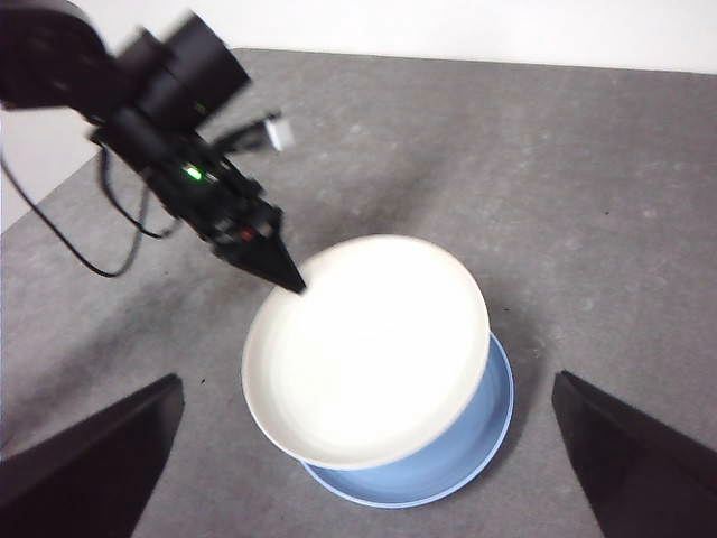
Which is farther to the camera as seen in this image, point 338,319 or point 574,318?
point 574,318

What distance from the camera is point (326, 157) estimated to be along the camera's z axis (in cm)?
71.9

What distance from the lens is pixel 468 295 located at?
379 millimetres

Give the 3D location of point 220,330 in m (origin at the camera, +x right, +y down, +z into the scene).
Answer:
(-0.159, 0.068, 0.546)

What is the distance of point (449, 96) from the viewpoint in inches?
29.69

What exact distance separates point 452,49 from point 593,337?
0.557 metres

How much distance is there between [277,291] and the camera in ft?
1.409

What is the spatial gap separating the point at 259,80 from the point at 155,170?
2.062ft

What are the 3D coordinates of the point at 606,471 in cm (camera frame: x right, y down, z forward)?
(4.7, 4.0, 9.9)

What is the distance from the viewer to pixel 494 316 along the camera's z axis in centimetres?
49.3

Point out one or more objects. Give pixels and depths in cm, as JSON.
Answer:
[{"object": "desk", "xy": [582, 203], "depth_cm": 56.4}, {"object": "blue plate", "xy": [493, 432], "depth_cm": 40.6}, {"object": "white plate", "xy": [364, 348], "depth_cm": 39.9}]

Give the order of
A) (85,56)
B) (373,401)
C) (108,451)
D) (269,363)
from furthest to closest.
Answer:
(269,363) > (373,401) > (85,56) > (108,451)

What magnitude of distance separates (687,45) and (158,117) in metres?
0.666

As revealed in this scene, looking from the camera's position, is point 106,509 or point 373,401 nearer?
point 106,509

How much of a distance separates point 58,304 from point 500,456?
545 millimetres

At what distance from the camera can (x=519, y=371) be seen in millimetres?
451

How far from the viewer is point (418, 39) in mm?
836

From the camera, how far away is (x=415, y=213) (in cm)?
60.8
